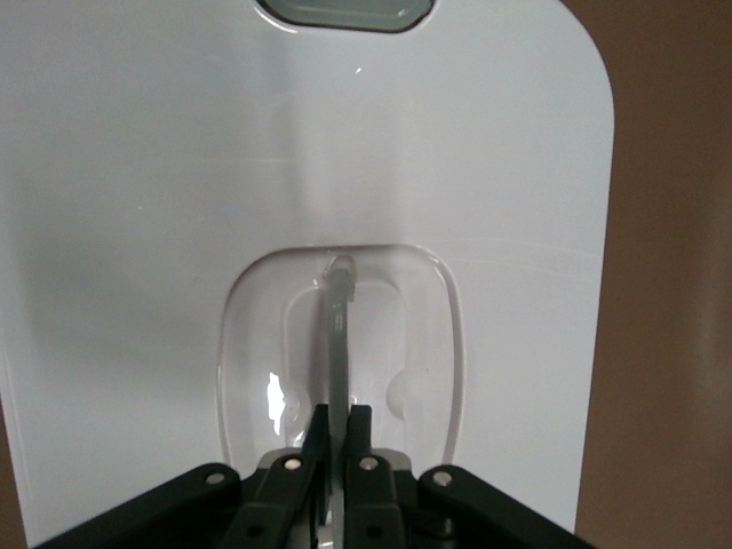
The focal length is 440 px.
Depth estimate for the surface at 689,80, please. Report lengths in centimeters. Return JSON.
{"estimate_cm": 37.0}
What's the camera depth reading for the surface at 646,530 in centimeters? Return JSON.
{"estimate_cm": 44.9}
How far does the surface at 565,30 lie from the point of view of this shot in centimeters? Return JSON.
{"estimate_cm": 18.6}
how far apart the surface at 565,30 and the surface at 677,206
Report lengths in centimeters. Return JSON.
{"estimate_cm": 28.1}
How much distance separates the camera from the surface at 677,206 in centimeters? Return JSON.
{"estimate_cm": 38.9}
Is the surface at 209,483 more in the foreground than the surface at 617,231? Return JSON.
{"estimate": true}
